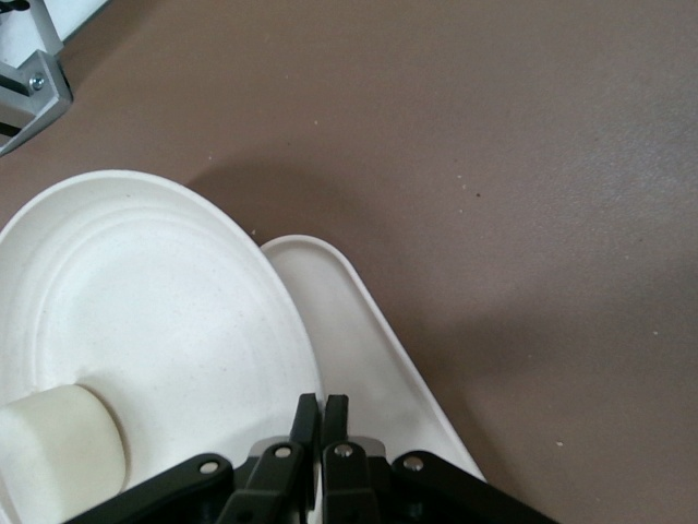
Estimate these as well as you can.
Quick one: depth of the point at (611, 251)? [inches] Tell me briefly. In this image, the depth of the point at (611, 251) is roughly 7 inches.
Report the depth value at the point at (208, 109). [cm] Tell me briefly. In camera coordinates, the point at (208, 109) has a depth of 23 centimeters.
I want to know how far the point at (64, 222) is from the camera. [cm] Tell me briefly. The point at (64, 222) has a depth from the camera of 18 centimeters.
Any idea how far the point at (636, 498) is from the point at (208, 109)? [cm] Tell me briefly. The estimated distance from the point at (208, 109) to the point at (636, 498) is 27 centimeters.
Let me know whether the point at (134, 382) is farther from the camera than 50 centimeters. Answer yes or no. no
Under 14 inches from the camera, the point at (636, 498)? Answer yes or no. yes
